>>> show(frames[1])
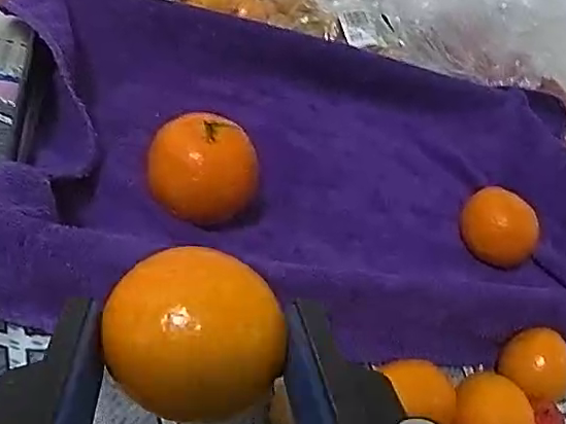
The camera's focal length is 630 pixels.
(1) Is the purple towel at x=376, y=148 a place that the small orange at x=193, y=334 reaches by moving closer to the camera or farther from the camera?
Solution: farther
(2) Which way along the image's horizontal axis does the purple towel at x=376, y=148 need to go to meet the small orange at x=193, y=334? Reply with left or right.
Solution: left
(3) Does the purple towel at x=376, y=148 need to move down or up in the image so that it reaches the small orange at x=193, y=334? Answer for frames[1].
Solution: down
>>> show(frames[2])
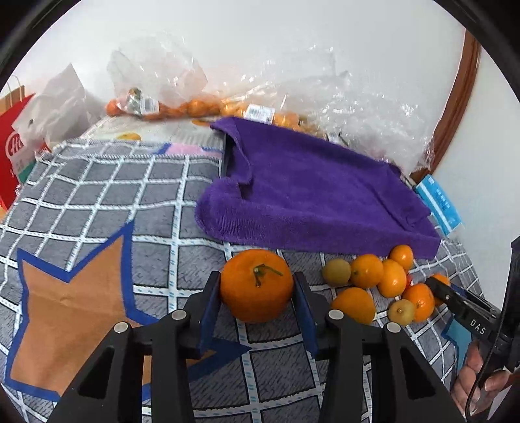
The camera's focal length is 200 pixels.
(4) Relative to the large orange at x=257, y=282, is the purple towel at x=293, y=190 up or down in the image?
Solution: up
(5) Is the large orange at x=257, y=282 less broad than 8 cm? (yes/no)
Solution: Yes.
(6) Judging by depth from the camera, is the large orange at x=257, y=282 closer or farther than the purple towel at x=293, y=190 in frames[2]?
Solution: closer
